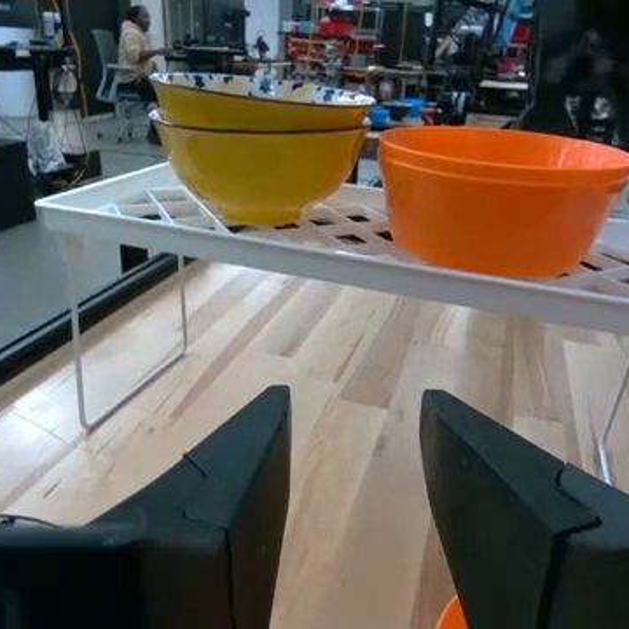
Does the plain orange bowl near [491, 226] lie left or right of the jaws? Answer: right
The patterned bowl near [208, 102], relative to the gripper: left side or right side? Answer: left
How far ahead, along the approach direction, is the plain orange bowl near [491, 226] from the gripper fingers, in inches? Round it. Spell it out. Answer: six inches
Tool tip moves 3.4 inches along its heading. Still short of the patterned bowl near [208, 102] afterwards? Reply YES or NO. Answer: YES
